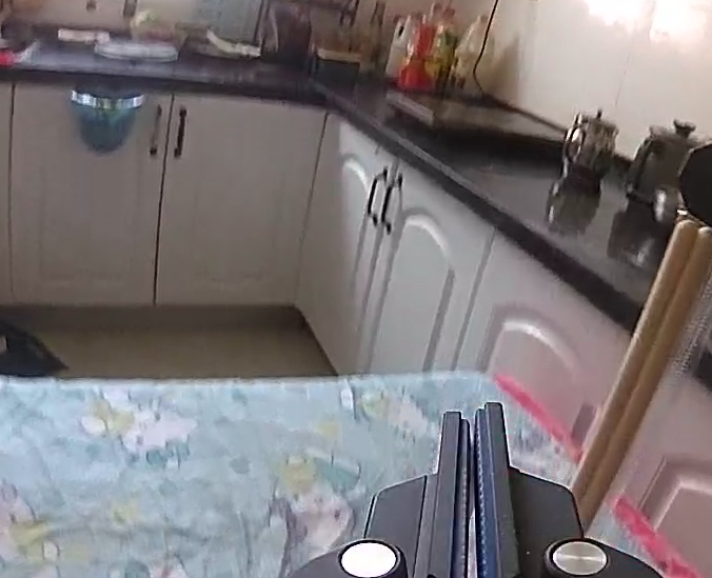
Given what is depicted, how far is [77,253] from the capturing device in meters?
1.607

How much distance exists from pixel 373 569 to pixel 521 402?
730 millimetres

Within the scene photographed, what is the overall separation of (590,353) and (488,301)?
249 mm

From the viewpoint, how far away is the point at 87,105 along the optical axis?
136.6cm

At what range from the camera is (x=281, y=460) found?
1.988ft

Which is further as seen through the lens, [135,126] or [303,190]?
[303,190]

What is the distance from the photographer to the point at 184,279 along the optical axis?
1.759 meters

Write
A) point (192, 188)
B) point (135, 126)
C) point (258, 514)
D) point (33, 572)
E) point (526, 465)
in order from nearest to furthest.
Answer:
1. point (33, 572)
2. point (258, 514)
3. point (526, 465)
4. point (135, 126)
5. point (192, 188)

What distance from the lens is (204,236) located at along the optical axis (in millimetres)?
1720

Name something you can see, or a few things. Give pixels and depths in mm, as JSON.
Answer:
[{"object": "patterned cloth", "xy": [42, 484], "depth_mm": 506}]

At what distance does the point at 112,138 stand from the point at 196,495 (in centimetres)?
115.1

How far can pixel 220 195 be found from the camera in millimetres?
1680

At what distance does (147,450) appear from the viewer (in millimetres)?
581

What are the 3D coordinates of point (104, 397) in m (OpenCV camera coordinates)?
(-0.265, 0.111, 0.638)

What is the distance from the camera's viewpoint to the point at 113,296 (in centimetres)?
170.5

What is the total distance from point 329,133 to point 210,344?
645 millimetres

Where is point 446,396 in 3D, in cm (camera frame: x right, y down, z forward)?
(10.5, 12.7, 75.9)

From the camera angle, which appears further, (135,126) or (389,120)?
(135,126)
